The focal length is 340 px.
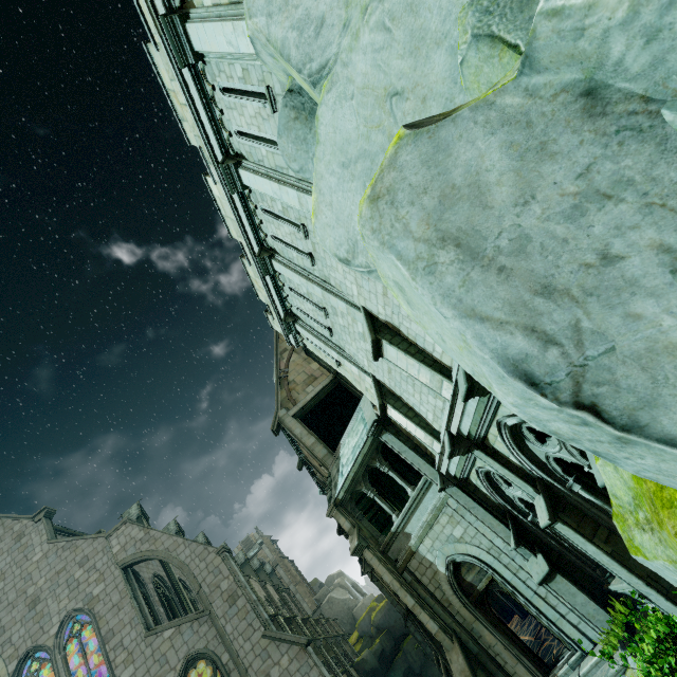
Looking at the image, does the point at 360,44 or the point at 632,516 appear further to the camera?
the point at 632,516

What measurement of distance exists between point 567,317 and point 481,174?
95 cm

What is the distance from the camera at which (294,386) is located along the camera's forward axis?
20.3 m

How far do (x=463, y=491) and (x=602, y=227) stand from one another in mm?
11388

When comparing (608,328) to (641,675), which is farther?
(641,675)

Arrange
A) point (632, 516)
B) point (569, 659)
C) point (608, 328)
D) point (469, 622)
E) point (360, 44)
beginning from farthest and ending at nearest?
point (469, 622)
point (569, 659)
point (632, 516)
point (360, 44)
point (608, 328)

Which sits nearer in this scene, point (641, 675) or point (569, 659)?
point (641, 675)

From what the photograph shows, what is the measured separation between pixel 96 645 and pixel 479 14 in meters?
49.2

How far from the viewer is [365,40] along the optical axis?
316cm

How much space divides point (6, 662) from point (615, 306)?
29895 mm

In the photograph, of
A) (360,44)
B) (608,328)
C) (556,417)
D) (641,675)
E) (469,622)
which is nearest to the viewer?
(608,328)

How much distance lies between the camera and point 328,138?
417 centimetres

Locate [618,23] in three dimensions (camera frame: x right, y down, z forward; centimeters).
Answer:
(115, -129, 139)

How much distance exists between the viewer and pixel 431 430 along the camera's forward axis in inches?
416

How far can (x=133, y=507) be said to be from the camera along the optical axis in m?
28.0

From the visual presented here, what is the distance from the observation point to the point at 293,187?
8352 millimetres

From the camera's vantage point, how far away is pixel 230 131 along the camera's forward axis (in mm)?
9234

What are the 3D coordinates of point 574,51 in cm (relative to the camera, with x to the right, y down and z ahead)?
(109, -133, 157)

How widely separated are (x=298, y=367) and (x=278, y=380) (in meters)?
1.48

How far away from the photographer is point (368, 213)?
2.44 m

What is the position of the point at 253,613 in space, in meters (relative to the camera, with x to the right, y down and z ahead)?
(-4.36, 14.06, 17.34)

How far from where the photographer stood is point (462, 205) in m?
2.05

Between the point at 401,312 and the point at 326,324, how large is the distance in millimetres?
5067
